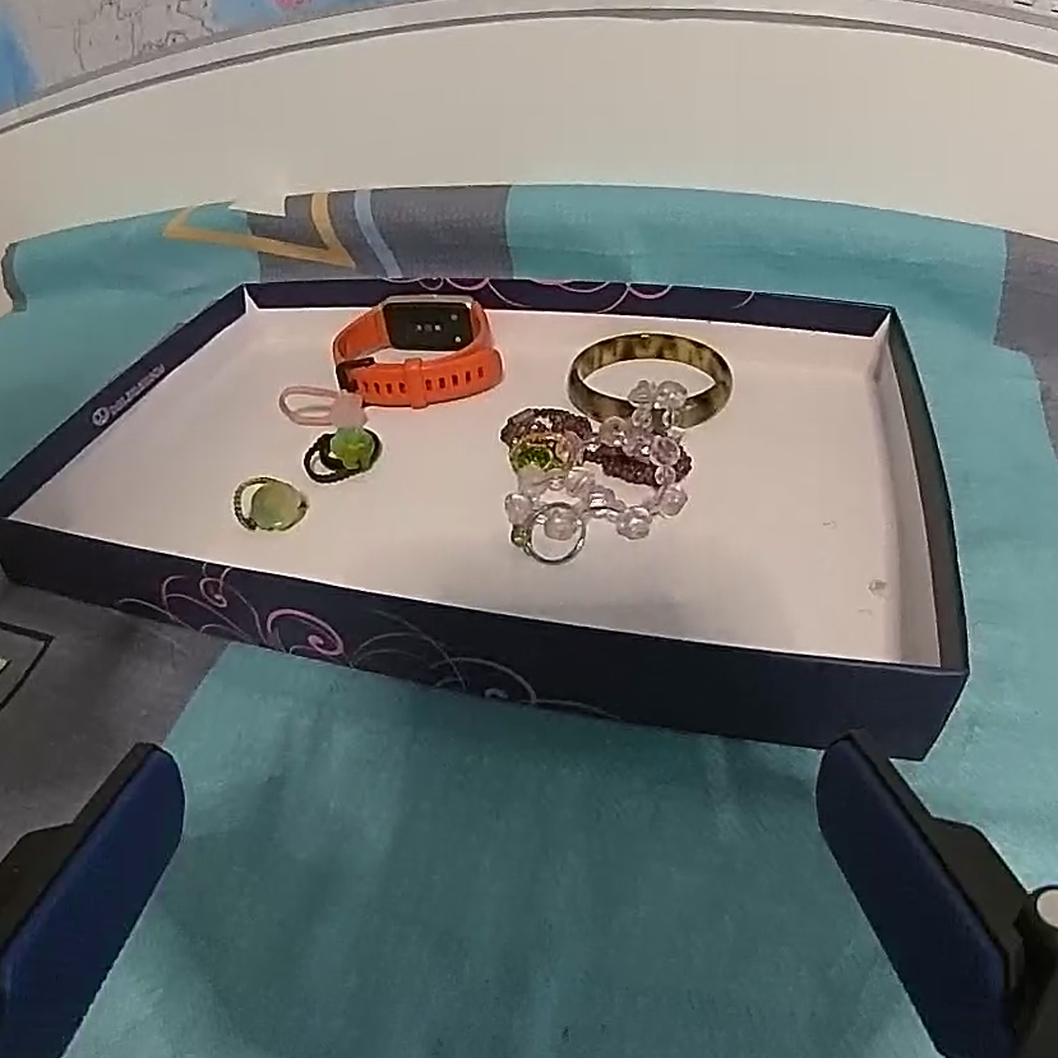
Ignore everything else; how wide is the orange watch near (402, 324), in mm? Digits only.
62
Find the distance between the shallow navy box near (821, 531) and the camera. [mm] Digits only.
220
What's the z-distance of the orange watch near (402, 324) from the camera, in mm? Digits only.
331
